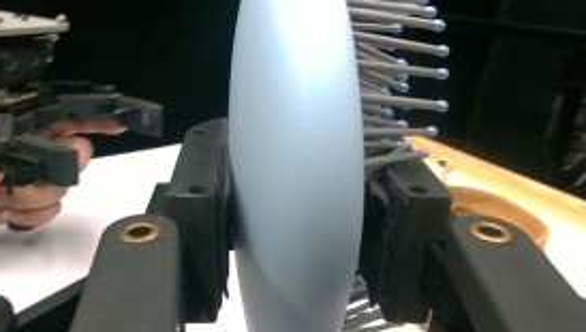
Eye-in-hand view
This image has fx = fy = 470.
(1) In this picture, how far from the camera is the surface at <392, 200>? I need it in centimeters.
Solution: ~8.4 centimeters
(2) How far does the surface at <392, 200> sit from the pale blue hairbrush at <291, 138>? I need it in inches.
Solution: ~1.0 inches
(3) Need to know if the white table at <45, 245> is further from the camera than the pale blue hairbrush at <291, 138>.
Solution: Yes
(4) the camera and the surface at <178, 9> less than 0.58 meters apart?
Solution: No
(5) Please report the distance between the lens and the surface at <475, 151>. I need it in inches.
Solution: ~58.8 inches
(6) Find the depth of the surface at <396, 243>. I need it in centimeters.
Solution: ~8.3 centimeters
